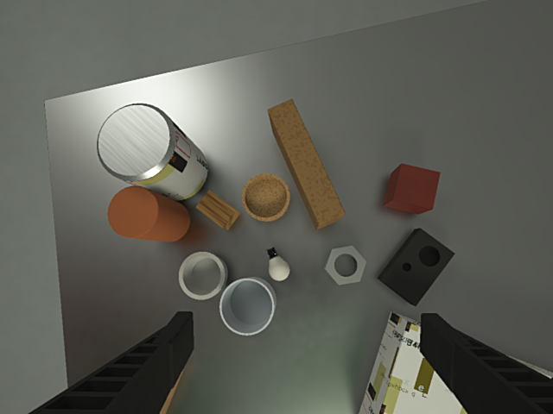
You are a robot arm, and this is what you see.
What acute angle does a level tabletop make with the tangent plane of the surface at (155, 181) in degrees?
90
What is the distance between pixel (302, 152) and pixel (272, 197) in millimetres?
79
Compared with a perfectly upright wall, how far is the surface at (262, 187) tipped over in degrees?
90
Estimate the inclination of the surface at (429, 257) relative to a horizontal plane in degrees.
0
